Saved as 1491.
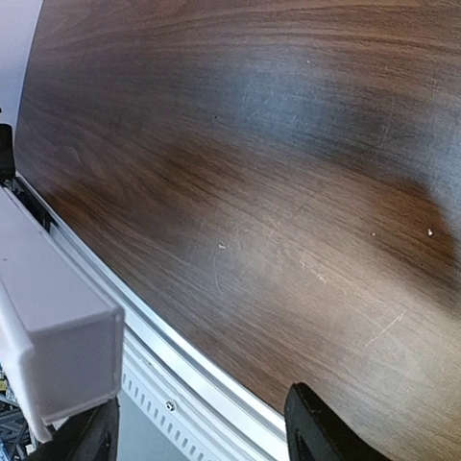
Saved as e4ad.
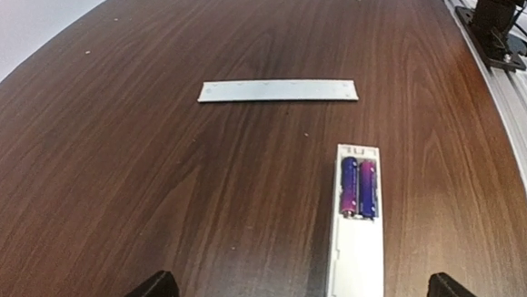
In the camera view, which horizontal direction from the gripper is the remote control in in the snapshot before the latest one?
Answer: left
